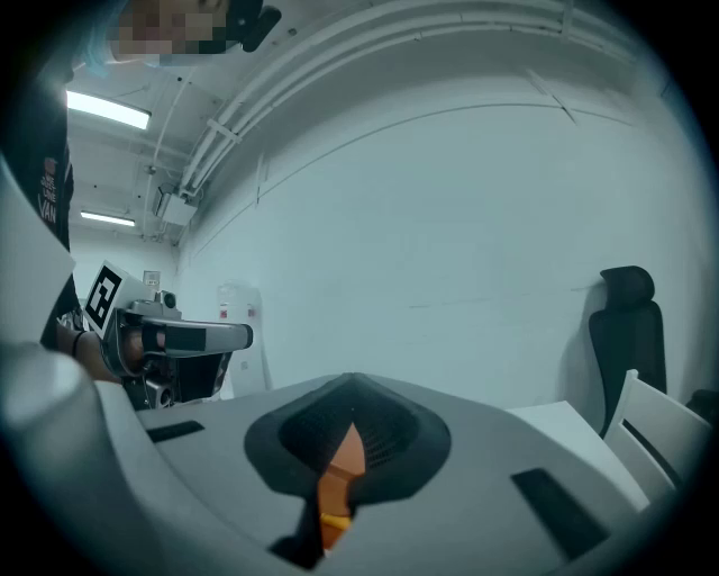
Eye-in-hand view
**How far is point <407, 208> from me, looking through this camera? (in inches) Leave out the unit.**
29.2

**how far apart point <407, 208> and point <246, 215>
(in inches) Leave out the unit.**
60.8

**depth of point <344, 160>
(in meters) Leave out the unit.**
0.928

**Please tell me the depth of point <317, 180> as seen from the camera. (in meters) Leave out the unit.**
1.016

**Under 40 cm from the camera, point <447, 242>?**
no

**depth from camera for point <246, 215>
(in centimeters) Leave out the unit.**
143.3

